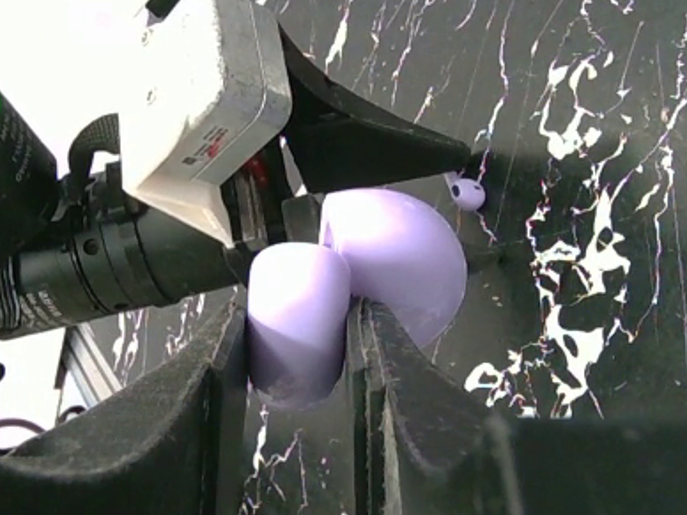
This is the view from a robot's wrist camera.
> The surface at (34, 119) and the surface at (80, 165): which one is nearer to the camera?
The surface at (80, 165).
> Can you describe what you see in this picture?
My gripper is holding an open lilac charging case above a black marble-patterned surface, while another robot gripper holds a small lilac earbud.
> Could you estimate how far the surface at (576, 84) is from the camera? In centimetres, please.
28.0 centimeters.
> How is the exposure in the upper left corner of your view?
Very bright and washed out
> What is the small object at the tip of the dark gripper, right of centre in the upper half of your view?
Earbud
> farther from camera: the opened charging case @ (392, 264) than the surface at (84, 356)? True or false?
False.
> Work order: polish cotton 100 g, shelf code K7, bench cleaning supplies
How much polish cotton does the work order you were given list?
The work order lists 100 g of polish cotton.
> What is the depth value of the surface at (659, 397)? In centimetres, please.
24.0 centimeters.
